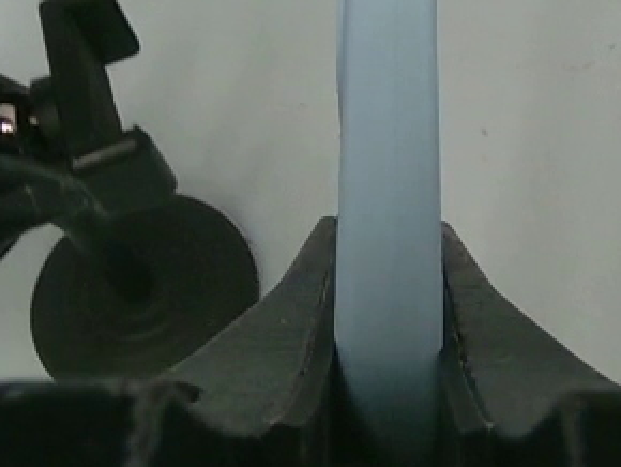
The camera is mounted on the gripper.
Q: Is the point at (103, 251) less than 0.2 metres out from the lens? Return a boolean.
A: False
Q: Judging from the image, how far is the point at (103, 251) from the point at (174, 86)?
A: 0.141 metres
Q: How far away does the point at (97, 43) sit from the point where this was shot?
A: 0.297 metres
